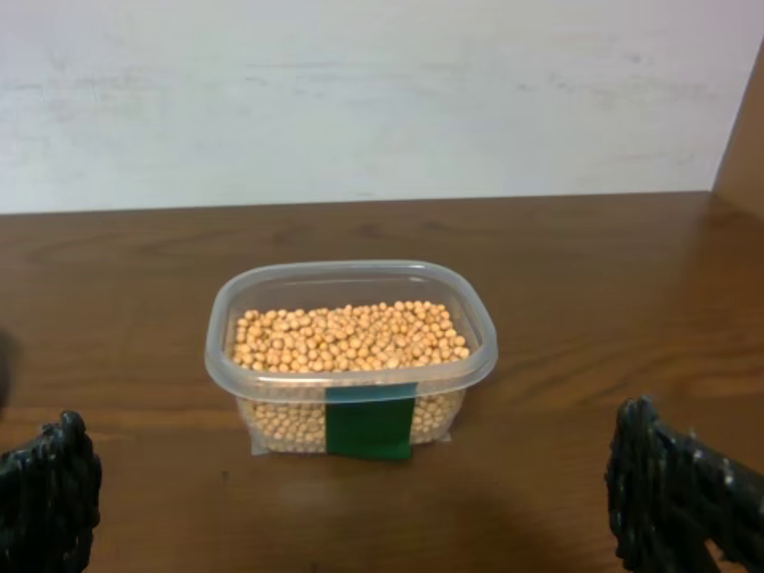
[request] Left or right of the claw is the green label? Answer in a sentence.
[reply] To grasp the green label, the jaws have to slide right.
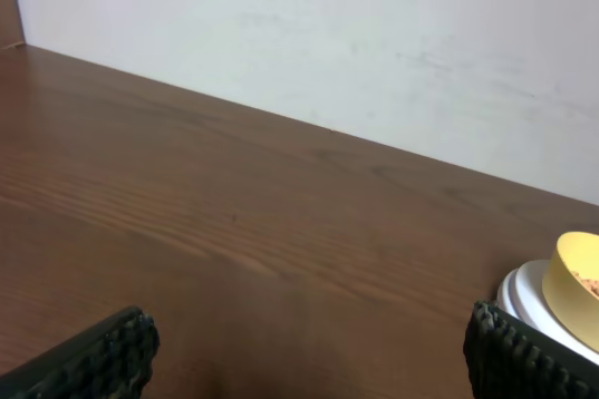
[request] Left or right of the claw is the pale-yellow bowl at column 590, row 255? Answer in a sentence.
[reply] To grasp the pale-yellow bowl, the jaws have to slide right.
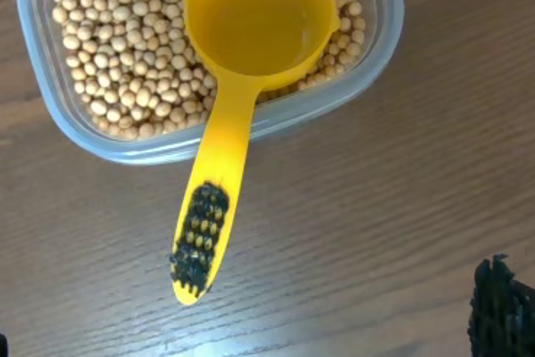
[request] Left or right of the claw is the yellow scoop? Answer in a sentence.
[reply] To grasp the yellow scoop, the jaws have to slide right.
